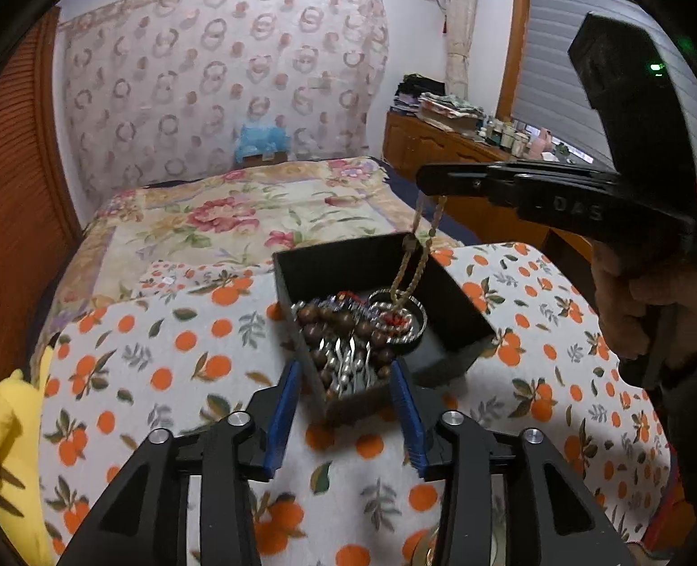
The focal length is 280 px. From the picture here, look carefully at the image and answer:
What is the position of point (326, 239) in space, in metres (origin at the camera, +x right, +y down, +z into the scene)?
(-0.065, -0.129, 0.814)

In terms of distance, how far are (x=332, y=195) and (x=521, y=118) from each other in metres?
1.482

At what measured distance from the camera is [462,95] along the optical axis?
156.9cm

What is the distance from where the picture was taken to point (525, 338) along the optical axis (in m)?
0.247

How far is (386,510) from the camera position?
0.130 metres

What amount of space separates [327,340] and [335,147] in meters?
2.021

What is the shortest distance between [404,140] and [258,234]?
1558 mm

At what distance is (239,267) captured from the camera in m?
0.640

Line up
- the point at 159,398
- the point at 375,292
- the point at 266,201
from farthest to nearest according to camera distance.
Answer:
the point at 266,201 → the point at 375,292 → the point at 159,398

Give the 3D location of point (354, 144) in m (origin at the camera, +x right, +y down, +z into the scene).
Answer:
(0.049, -1.064, 1.943)

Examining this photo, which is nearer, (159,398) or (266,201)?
(159,398)

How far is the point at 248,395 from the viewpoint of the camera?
180mm

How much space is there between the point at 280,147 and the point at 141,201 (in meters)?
1.048

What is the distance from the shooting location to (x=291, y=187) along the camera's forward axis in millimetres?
1094

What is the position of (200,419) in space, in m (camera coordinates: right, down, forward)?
(-0.106, 0.096, 0.159)

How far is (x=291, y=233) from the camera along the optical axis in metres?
0.830

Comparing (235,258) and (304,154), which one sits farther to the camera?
(304,154)

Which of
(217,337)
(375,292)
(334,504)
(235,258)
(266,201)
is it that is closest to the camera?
(334,504)

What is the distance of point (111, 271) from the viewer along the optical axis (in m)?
0.591

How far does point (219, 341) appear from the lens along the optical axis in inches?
8.26

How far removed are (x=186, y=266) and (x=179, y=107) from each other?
1.426 meters

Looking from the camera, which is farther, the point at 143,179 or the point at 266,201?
the point at 143,179

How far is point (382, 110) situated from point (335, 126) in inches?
17.27
